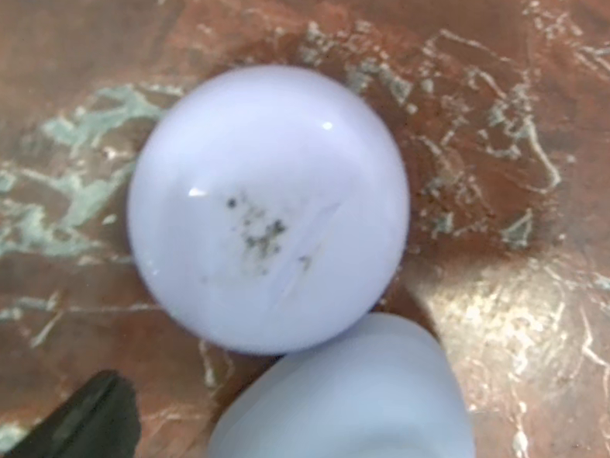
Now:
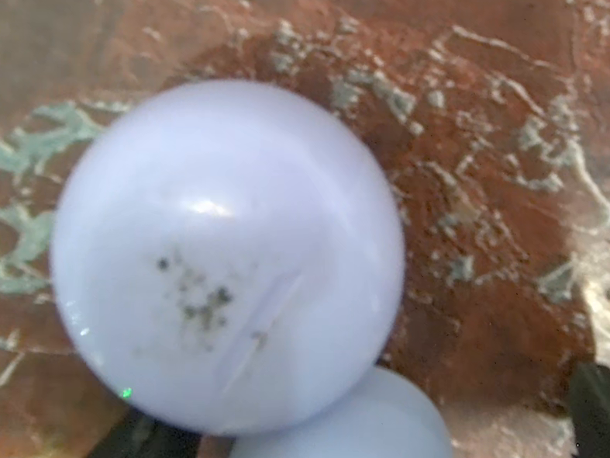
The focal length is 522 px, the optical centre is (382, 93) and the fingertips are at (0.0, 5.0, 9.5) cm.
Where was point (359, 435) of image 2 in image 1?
[377, 352]
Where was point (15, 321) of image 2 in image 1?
[58, 283]
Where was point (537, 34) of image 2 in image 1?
[502, 37]
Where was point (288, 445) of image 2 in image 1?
[321, 361]
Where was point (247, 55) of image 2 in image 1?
[281, 48]
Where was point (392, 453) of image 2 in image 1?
[409, 365]
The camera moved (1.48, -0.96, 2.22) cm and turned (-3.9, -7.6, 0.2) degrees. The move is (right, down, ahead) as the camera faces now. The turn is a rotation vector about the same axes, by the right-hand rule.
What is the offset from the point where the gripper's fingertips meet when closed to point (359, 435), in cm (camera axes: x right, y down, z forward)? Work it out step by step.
In image 1: (377, 352)
Lens distortion: small
With the camera's turn undone = (377, 352) rotated by (3.9, 7.6, -0.2) degrees = (447, 311)
Parallax in y = 311 − 435 = -124 px
Pixels from centre = 311 − 93 = 218 px
Depth = (focal length × move down − pixels from centre × move ahead) ÷ parallax = (522 × (-0.96) − 218 × 2.22) ÷ (-124) = (-501.12 − 483.96) ÷ (-124) = -985.08 ÷ (-124) = 7.9 cm
Right of the camera ≈ -0.4 cm
Down from the camera ≈ 4.9 cm
Offset = (right, down, depth) − fingertips = (-0.4, 4.9, 7.9) − (0.0, 5.0, 9.5) = (-0.4, -0.1, -1.6) cm
Would closing now pinch that exact spot? yes
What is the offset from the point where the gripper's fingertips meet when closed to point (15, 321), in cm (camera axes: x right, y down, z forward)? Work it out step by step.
In image 1: (58, 283)
Lens distortion: small
With the camera's turn undone = (58, 283) rotated by (3.9, 7.6, -0.2) degrees = (153, 233)
Parallax in x = 153 − 15 = 138 px
Pixels from centre = 153 − 382 = -229 px
Depth = (focal length × move right − pixels from centre × move ahead) ÷ parallax = (522 × 1.48 − (-229) × 2.22) ÷ 138 = (772.56 − (-508.38)) ÷ 138 = 1280.94 ÷ 138 = 9.3 cm
Right of the camera ≈ -6.5 cm
Down from the camera ≈ 3.8 cm
Offset = (right, down, depth) − fingertips = (-6.5, 3.8, 9.3) − (0.0, 5.0, 9.5) = (-6.5, -1.2, -0.2) cm
Would closing now pinch that exact spot? no
